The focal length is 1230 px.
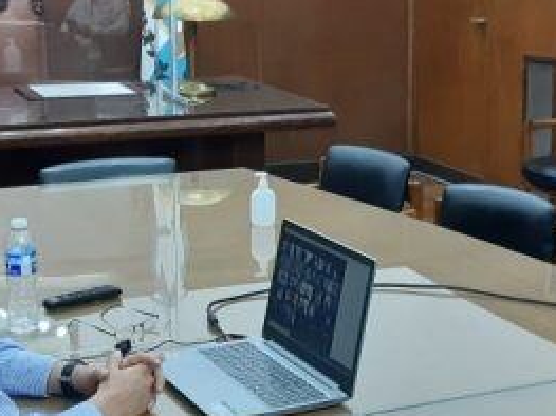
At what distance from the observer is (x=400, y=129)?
7.33 meters

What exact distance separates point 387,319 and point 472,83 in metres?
4.40

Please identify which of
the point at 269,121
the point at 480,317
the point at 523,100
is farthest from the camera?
the point at 523,100

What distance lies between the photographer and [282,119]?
4524 millimetres

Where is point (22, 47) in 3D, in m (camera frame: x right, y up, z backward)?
(-1.21, 0.76, -5.80)

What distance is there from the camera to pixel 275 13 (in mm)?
6888

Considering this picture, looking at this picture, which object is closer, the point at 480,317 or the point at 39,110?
the point at 480,317

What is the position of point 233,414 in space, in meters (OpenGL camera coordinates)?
(-0.07, -0.32, -1.89)

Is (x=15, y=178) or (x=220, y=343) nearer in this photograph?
(x=220, y=343)

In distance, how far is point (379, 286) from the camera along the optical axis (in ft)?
8.60

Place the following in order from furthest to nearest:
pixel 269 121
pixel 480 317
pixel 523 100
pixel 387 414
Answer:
pixel 523 100
pixel 269 121
pixel 480 317
pixel 387 414

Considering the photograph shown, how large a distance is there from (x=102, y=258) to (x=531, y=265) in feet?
3.24

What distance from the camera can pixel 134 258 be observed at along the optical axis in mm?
2870

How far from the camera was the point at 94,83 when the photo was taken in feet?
17.4

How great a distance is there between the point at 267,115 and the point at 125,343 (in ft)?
7.94

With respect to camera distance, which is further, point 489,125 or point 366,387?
point 489,125

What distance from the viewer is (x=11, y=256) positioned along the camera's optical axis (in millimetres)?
2472

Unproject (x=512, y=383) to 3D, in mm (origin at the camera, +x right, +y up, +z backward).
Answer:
(392, -292, -2053)

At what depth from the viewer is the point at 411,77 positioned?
7.26m

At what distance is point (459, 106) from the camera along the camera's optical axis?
267 inches

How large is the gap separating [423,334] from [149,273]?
72 cm

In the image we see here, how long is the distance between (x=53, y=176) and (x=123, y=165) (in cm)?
24

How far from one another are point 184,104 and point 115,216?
142cm
